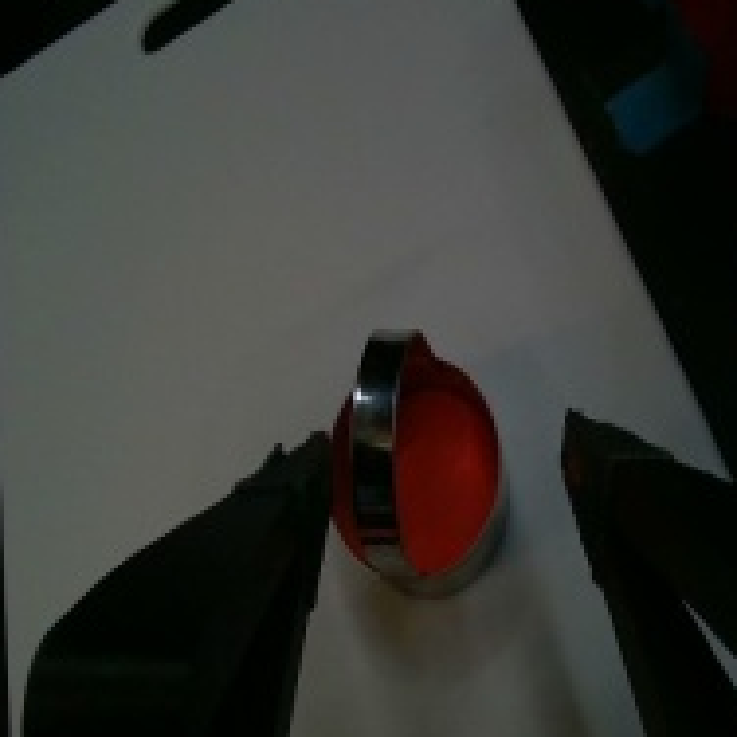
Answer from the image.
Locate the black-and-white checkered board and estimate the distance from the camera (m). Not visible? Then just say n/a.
n/a
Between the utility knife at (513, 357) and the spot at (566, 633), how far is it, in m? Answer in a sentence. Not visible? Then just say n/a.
n/a
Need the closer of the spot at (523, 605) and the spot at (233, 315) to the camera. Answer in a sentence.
The spot at (523, 605) is nearer the lens.
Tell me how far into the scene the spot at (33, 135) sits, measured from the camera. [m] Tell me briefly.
0.342 metres from the camera.
